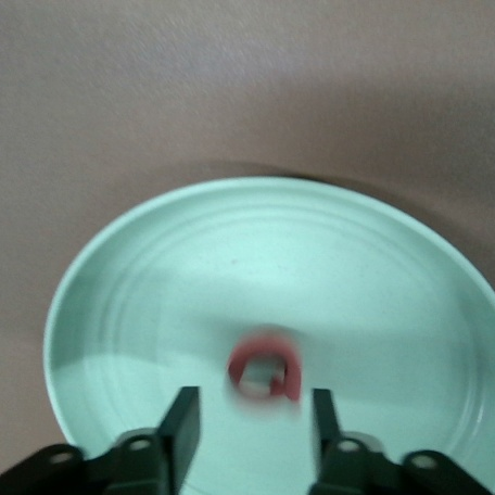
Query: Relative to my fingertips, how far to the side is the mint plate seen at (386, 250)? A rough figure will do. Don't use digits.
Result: Right: two inches.
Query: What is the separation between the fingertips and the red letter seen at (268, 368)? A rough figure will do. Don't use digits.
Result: One inch.
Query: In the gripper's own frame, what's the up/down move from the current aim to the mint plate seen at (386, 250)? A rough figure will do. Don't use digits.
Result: Up: three inches.
